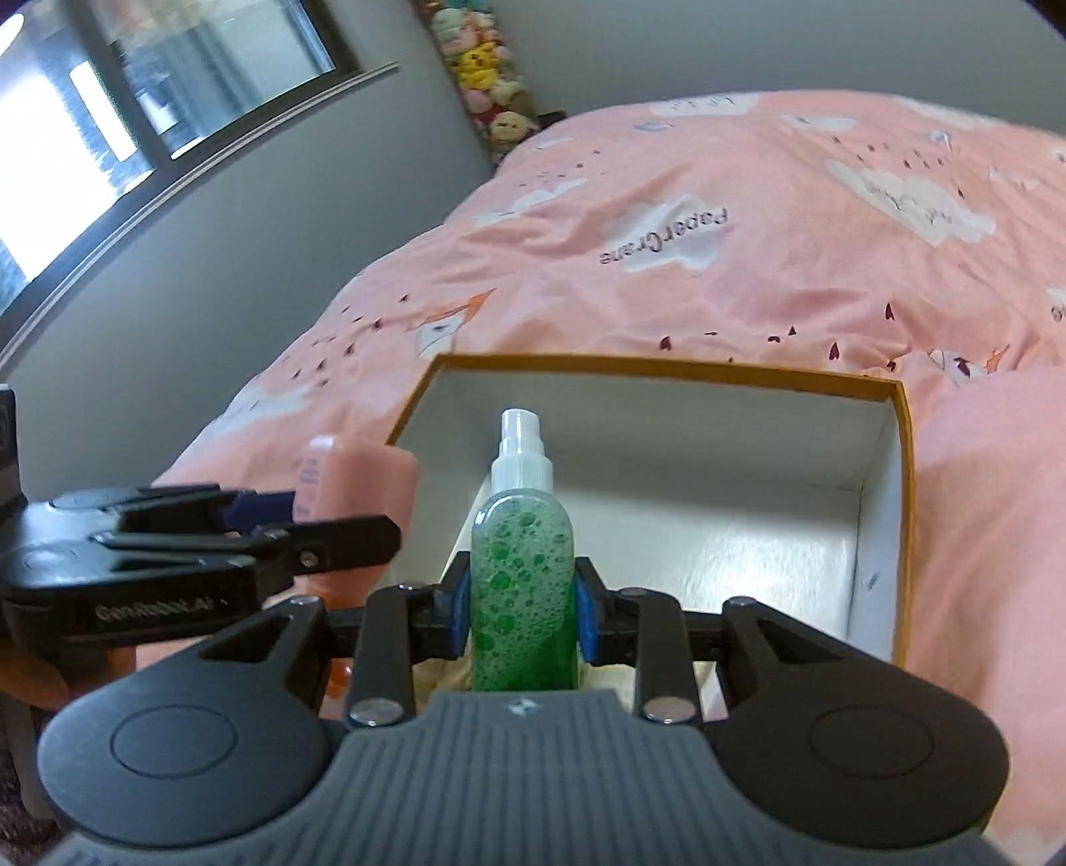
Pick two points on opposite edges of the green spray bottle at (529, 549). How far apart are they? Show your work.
True size ≈ 2.7 cm
Edges: (471, 551), (574, 548)
Apparent size = √((574 − 471)² + (551 − 548)²) = 103 px
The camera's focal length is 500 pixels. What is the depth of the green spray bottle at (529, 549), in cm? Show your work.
Depth = focal length × true size / apparent size = 500 × 2.7 / 103 = 13.1 cm
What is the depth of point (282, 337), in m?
1.41
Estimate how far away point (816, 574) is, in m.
0.27
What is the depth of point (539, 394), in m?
0.34
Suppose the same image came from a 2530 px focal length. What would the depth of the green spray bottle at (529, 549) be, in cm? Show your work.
Depth = focal length × true size / apparent size = 2530 × 2.7 / 103 = 66.3 cm
